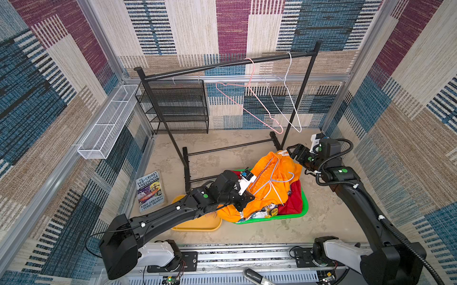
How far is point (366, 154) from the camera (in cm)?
88.4
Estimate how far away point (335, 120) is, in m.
1.131
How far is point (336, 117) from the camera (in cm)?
112.0
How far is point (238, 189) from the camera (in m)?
0.687
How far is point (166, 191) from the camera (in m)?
0.962
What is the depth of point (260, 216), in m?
0.759
